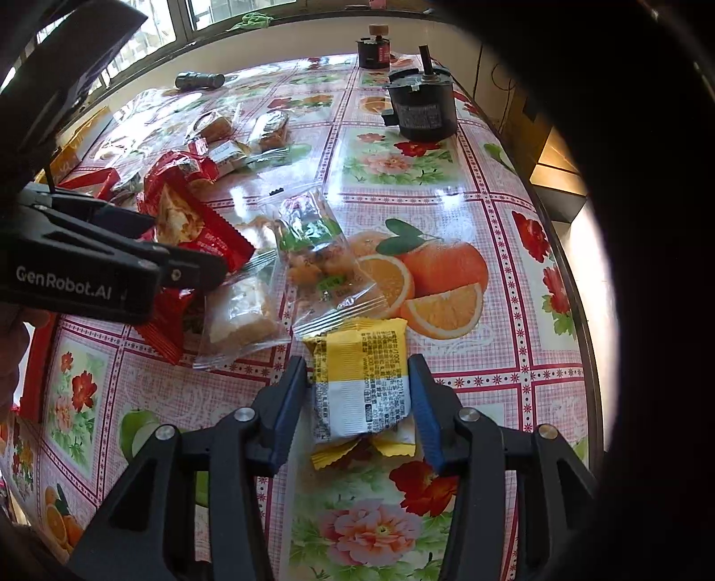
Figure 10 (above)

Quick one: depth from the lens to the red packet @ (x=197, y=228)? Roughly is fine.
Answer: I'd estimate 14 cm.
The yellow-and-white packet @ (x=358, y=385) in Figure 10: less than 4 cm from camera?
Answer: No
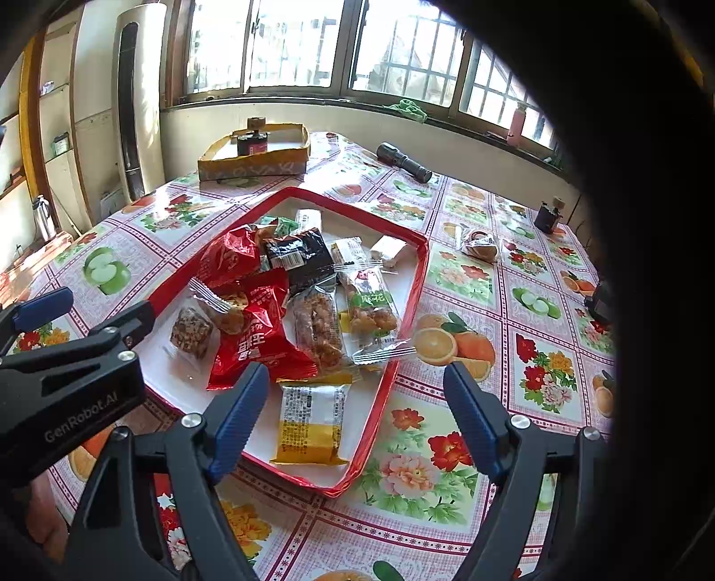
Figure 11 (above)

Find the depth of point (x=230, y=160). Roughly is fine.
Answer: It's about 35 cm away.
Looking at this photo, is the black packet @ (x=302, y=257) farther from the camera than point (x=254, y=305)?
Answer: Yes
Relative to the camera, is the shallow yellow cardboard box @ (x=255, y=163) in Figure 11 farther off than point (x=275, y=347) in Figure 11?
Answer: Yes
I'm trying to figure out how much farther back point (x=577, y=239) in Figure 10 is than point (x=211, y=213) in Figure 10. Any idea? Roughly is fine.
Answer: The gap is 93 cm.
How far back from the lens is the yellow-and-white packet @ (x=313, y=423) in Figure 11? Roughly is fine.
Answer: Somewhere near 16 cm.
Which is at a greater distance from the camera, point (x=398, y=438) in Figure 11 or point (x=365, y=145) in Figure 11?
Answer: It would be point (x=365, y=145) in Figure 11.
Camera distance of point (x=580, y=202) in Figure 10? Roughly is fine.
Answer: Somewhere near 101 cm.
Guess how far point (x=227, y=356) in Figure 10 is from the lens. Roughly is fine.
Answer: Its depth is about 13 cm.
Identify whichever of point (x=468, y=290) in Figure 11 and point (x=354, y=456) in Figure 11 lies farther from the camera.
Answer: It would be point (x=468, y=290) in Figure 11.
